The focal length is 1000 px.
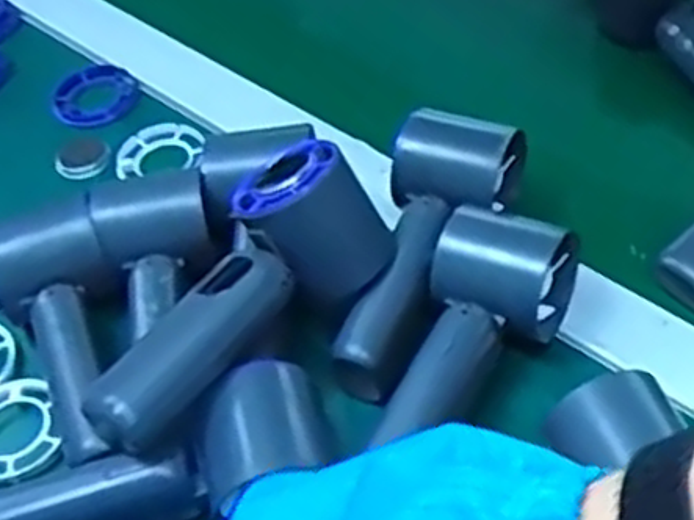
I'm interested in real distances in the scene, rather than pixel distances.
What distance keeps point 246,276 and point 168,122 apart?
0.197m

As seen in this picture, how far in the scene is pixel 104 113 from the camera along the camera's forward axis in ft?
2.037

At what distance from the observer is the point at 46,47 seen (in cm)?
63.6

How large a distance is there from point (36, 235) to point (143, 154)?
0.383ft

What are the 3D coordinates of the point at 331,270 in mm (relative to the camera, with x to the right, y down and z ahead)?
(-7, 4, 433)

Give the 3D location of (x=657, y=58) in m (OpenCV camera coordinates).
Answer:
(0.188, -0.123, 0.601)

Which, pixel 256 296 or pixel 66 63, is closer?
pixel 256 296

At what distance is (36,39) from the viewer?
0.647 metres

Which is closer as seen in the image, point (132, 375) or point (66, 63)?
point (132, 375)

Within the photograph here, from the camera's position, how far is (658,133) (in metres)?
0.606

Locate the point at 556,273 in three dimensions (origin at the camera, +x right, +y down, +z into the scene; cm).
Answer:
(9.8, 0.6, 46.3)

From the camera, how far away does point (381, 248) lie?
44.2 centimetres

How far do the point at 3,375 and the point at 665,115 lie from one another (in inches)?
15.74

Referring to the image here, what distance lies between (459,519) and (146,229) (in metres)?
0.294

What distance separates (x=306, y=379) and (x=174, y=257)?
99mm

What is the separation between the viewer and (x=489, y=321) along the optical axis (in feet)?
1.419

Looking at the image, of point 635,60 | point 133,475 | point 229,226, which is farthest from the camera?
point 635,60

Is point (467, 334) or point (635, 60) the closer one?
point (467, 334)

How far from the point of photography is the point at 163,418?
0.396 metres

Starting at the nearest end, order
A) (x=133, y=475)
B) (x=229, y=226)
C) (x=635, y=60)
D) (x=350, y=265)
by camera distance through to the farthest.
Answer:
(x=133, y=475)
(x=350, y=265)
(x=229, y=226)
(x=635, y=60)

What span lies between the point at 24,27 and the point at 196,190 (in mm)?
233

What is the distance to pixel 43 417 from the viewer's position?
18.51 inches

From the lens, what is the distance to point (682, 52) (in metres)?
0.553
